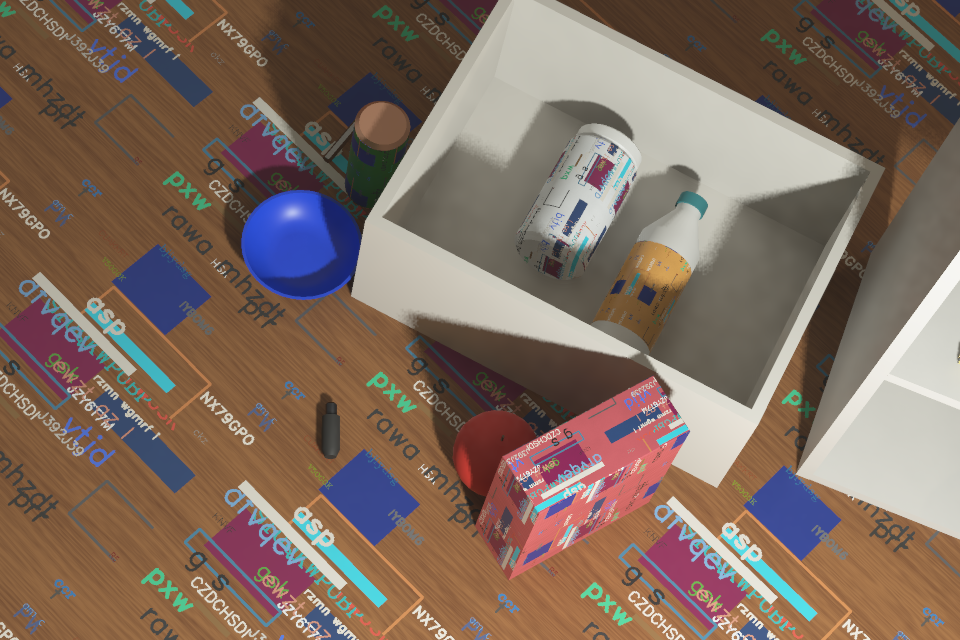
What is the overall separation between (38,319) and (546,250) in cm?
49.1

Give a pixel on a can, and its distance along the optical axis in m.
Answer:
[375, 151], 2.246 m

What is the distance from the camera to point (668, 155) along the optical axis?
2.403 m

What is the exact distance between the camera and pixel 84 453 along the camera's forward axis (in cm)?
222.4

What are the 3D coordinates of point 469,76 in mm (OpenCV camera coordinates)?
(-10, -231, 2260)

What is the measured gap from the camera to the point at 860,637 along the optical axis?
2.249m

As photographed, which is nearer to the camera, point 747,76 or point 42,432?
point 42,432

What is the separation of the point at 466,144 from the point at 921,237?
1.709 feet

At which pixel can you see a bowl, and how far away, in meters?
[301, 244], 2.333 meters

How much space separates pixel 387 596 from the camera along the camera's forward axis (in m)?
2.207

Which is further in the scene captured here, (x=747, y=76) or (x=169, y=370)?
(x=747, y=76)

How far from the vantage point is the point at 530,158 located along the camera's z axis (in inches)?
94.63

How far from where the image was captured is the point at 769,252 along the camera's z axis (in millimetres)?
2395

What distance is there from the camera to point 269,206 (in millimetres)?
2324

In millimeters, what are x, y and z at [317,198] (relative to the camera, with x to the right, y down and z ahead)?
(-159, -119, 2331)

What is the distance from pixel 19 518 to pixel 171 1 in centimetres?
56.9

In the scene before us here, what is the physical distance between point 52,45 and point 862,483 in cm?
91.2

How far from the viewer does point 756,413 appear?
7.022 ft
